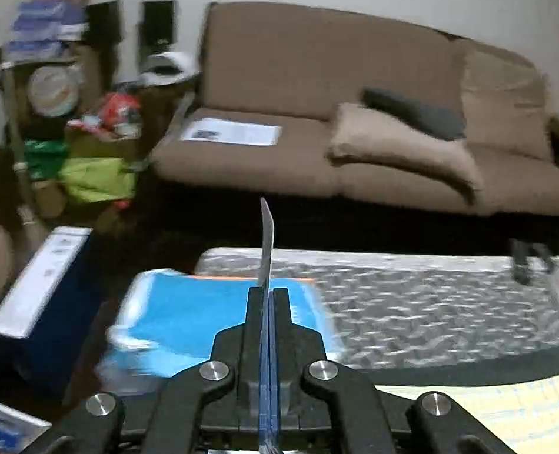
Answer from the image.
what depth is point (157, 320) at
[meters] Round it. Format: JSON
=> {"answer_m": 0.3}
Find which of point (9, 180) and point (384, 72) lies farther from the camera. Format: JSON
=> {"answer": "point (384, 72)"}
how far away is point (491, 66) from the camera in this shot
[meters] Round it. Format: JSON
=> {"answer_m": 1.4}
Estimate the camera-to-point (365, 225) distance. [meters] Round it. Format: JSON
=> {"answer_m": 1.2}
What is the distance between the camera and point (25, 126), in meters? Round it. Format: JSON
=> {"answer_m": 1.3}
